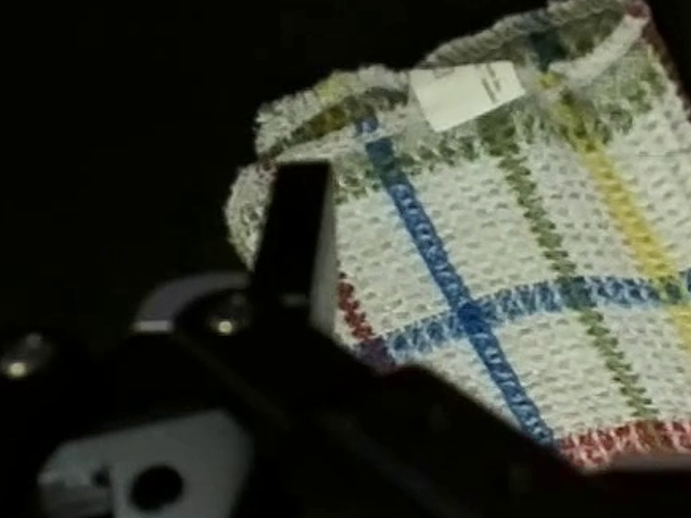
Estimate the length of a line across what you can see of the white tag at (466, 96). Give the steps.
Real size ≈ 2.7 cm
Edges: (417, 102), (527, 90)
Size in pixels = √((527 − 417)² + (102 − 90)²) = 111 px
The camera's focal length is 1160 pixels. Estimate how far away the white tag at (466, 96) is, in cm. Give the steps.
Distance from the camera = focal length × real size ÷ size in pixels = 1160 × 2.7 ÷ 111 = 28.2 cm
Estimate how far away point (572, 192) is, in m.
0.28
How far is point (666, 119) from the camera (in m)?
0.26
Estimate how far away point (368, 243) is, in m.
0.30
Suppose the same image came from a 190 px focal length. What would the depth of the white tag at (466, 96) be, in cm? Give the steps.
Distance from the camera = focal length × real size ÷ size in pixels = 190 × 2.7 ÷ 111 = 4.6 cm
